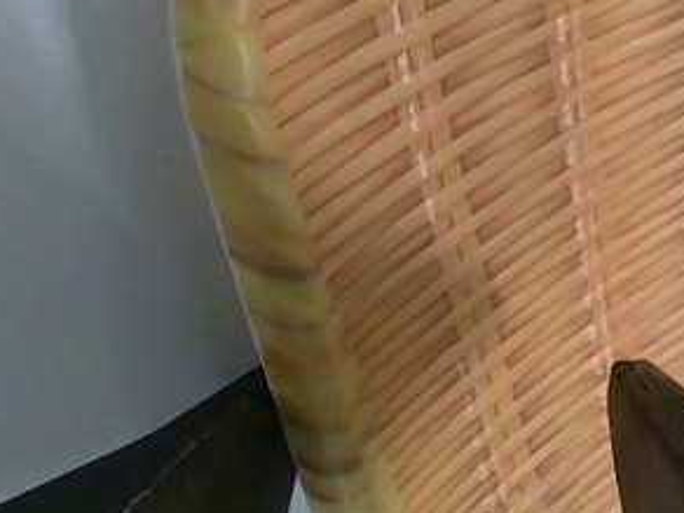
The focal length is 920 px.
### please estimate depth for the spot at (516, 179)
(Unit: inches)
5.5

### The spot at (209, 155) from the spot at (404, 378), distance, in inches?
1.9

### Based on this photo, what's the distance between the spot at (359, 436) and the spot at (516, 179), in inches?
1.8

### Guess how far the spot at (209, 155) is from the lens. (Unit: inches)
4.3

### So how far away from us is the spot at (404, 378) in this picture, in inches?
5.4

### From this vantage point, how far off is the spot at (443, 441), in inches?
5.7

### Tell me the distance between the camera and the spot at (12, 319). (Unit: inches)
5.0

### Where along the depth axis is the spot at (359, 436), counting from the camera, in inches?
5.1

